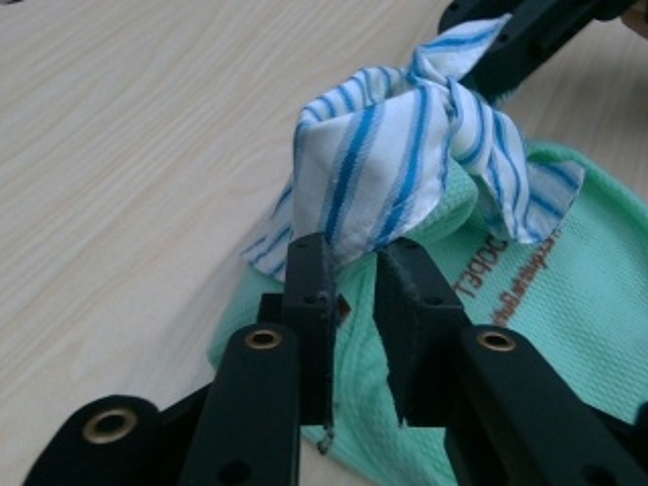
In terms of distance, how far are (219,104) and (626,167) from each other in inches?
8.64

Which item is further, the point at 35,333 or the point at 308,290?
the point at 35,333

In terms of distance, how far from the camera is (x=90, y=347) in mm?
169

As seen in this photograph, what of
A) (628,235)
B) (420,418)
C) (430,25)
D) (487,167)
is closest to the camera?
(420,418)

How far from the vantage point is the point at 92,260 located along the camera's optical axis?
19.1cm

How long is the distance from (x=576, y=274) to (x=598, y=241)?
22mm

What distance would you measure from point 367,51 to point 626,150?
0.158 m

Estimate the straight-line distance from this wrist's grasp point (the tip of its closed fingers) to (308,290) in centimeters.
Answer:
3.8

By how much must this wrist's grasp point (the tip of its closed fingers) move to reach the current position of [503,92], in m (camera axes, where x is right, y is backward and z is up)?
(0.058, -0.048, 0.063)

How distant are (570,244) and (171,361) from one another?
0.172m

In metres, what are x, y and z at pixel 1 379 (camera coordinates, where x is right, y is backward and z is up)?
(-0.122, -0.161, -0.052)

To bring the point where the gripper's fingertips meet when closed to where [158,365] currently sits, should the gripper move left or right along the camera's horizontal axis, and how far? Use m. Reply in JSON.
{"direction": "left", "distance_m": 0.070}

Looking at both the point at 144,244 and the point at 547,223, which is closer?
the point at 547,223

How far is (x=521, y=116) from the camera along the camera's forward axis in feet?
0.812

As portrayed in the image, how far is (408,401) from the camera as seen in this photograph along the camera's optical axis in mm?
75

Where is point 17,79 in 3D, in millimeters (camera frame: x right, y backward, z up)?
(-188, -263, 100)

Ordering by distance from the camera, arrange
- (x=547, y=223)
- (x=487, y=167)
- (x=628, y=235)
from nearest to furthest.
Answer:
(x=487, y=167) → (x=547, y=223) → (x=628, y=235)

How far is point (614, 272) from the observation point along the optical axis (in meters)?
0.185

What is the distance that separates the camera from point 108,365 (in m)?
0.165

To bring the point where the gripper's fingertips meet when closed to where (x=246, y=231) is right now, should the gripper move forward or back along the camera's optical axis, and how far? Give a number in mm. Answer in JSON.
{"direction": "forward", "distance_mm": 87}

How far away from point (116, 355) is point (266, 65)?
0.625ft

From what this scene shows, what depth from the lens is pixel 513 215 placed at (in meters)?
0.153

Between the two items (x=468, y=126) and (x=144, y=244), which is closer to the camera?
(x=468, y=126)

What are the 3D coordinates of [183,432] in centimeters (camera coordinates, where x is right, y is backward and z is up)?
(-2.0, -6.1, -2.7)

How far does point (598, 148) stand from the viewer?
0.233 meters

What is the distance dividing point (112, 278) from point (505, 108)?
0.736 ft

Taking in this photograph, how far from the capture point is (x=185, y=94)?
256mm
